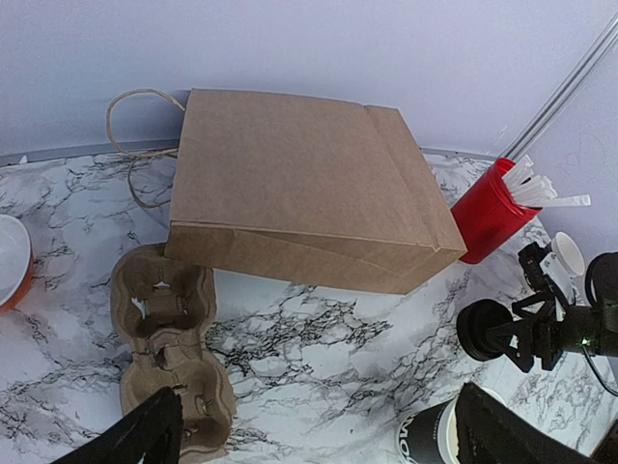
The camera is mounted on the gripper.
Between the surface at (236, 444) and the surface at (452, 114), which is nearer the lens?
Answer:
the surface at (236, 444)
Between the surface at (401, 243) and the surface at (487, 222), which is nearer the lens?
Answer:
the surface at (401, 243)
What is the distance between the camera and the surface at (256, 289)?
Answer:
14.6 in
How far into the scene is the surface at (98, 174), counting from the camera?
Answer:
15.0 in
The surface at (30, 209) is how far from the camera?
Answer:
12.6 in
